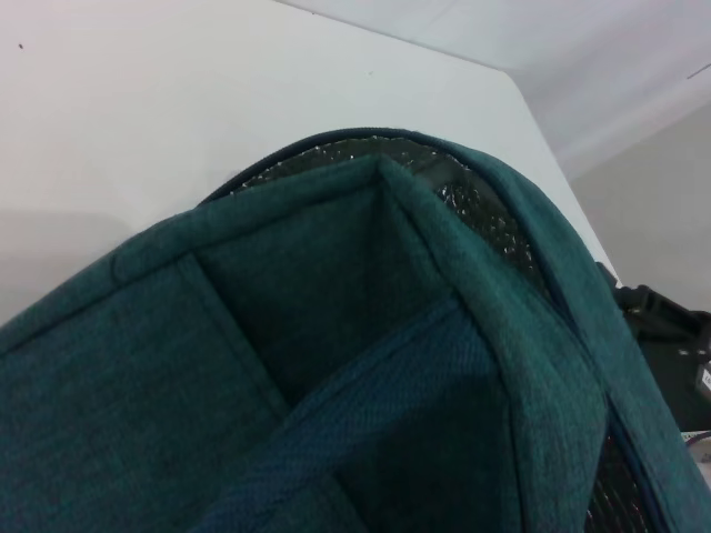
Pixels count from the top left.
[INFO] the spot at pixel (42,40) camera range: 0.310 m
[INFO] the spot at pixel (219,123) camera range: 0.375 m
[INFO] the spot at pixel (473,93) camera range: 0.693 m
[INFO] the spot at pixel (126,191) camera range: 0.306 m
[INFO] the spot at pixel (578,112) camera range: 0.982 m
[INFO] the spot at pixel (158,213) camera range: 0.315 m
